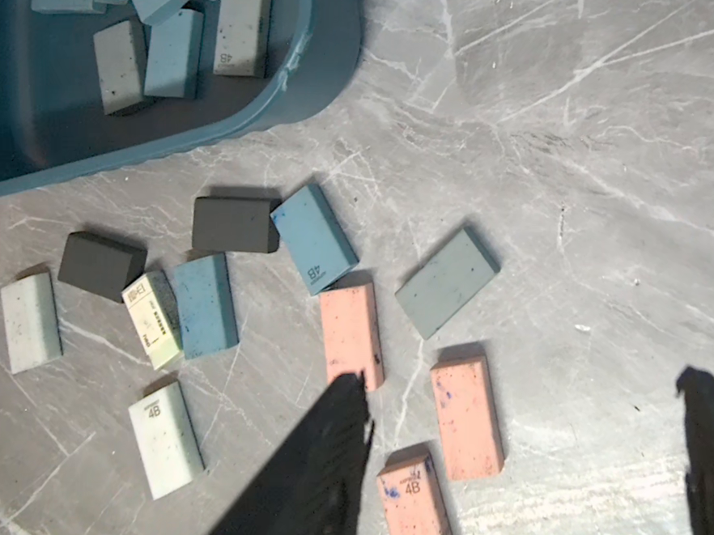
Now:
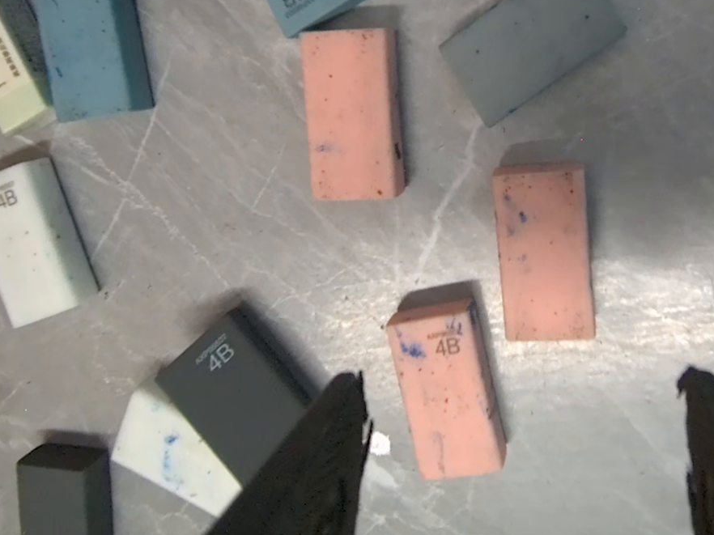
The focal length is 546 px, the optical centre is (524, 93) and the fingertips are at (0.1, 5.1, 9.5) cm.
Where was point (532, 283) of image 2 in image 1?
[458, 439]
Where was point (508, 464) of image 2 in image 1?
out of view
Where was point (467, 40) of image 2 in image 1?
[411, 286]
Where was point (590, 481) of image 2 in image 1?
out of view
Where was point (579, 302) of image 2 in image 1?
[487, 449]
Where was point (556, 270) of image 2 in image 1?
[472, 429]
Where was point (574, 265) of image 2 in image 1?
[482, 424]
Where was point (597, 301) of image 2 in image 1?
[504, 448]
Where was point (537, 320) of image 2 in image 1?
[464, 464]
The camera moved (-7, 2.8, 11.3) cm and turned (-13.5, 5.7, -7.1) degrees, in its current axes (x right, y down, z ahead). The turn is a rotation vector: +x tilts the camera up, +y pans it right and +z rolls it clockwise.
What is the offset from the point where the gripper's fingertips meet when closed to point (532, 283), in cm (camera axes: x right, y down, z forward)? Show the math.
Same point in image 1: (458, 439)
Lens distortion: small
With the camera's turn undone = (458, 439) rotated by (13.5, -5.7, 7.1) degrees = (381, 272)
Shift in x = 381 - 532 = -151 px
Pixels from centre = 381 - 524 = -143 px
Depth = (focal length * move right - pixels from centre * move ahead) / shift = (546 * (-7) - (-143) * 11.3) / (-151) = (-3822 - (-1615.9)) / (-151) = -2206.1 / (-151) = 14.6 cm
Right of the camera ~ 0.2 cm
Down from the camera ~ 4.8 cm
Offset = (right, down, depth) - fingertips = (0.2, 4.8, 14.6) - (0.1, 5.1, 9.5) = (0.1, -0.3, 5.1) cm
Is that point where the fingertips would close? no
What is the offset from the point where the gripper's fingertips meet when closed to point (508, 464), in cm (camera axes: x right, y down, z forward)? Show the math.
Same point in image 1: out of view, so can't triangulate
Depth ~ 16.3 cm
Right of the camera ~ -0.5 cm
Down from the camera ~ 10.4 cm
Offset = (right, down, depth) - fingertips = (-0.5, 10.4, 16.3) - (0.1, 5.1, 9.5) = (-0.6, 5.3, 6.8) cm
Is that point where the fingertips would close? no
